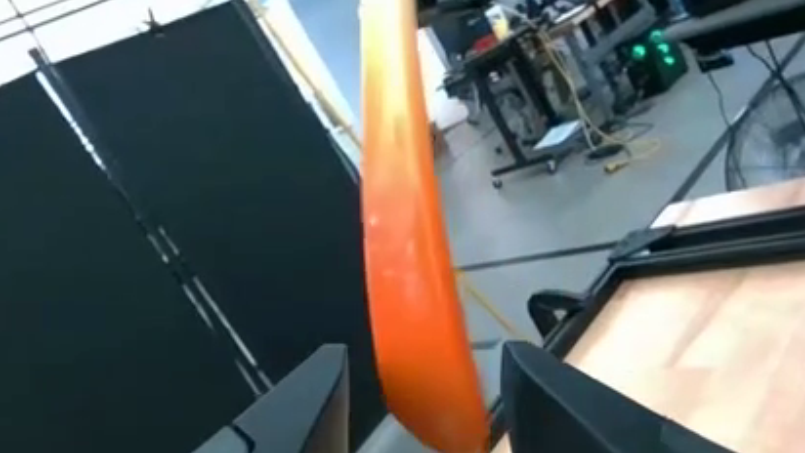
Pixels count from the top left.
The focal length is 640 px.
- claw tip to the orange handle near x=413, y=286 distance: 0.027 meters
